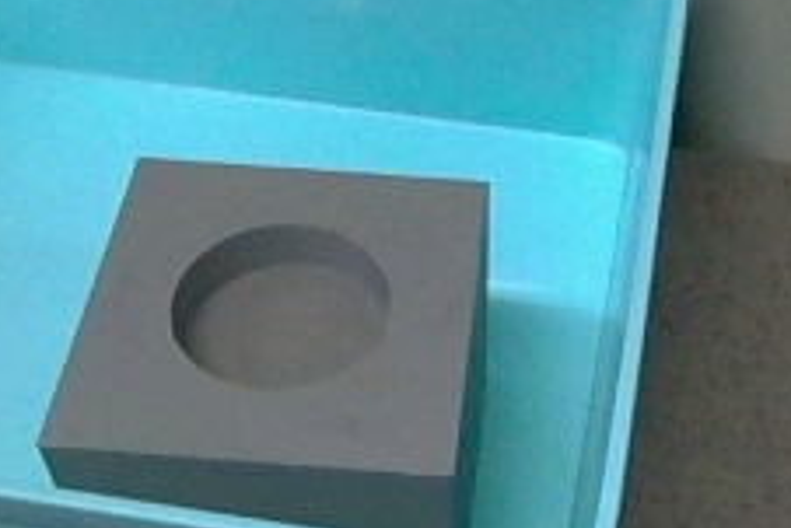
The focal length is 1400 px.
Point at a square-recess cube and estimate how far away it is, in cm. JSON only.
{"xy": [278, 344], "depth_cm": 33.1}
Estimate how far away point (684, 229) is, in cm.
45.8
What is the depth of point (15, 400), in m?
0.400
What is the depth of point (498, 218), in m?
0.456
